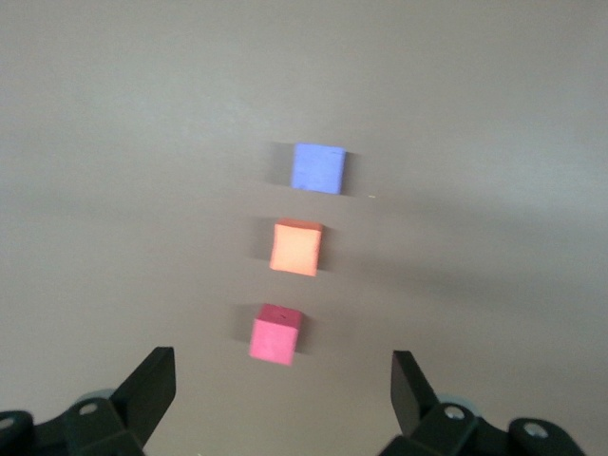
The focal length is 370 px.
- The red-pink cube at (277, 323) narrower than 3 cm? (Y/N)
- N
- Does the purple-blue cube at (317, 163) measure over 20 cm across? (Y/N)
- N
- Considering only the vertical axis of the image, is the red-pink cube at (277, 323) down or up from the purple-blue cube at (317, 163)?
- down
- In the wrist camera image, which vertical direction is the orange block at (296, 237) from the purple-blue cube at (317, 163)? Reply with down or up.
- down
